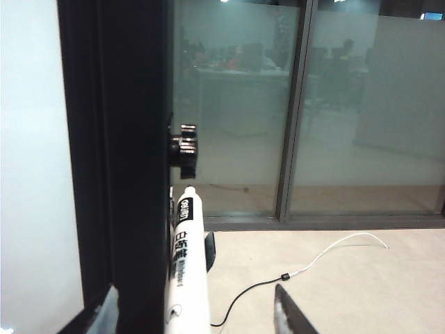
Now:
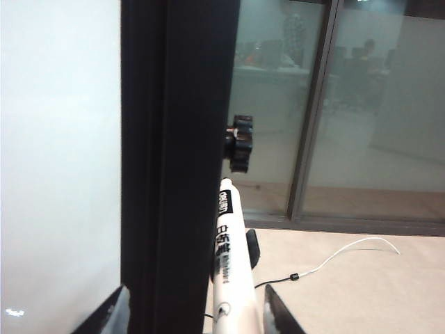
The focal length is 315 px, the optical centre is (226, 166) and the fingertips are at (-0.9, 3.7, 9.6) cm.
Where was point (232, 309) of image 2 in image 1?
[183, 310]
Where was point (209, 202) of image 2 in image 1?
[157, 208]
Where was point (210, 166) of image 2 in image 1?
[155, 174]
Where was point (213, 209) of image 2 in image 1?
[161, 215]
